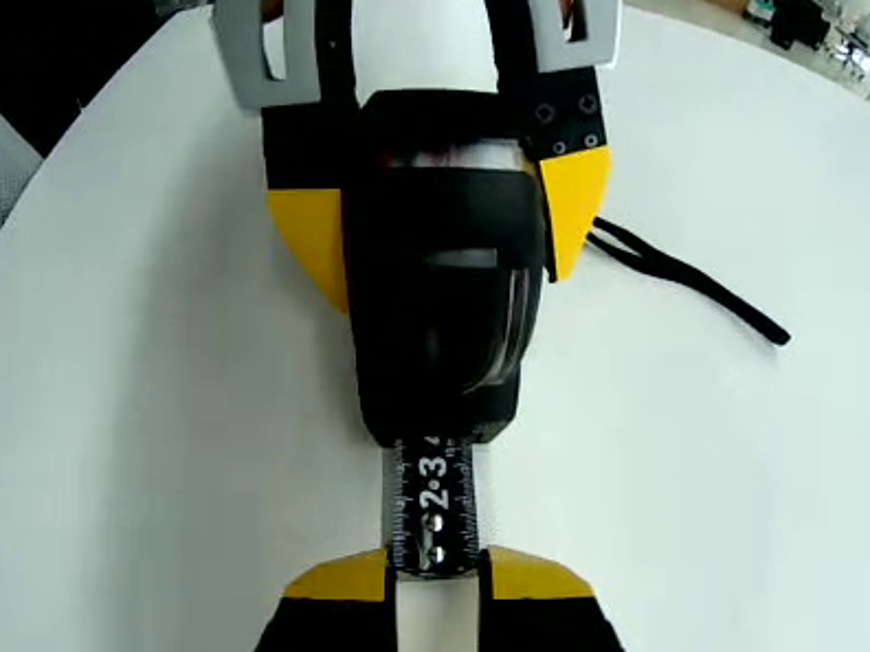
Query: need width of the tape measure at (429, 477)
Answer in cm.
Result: Maybe 2.3 centimetres.
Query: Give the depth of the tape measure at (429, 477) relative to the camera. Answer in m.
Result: 0.121 metres, roughly.
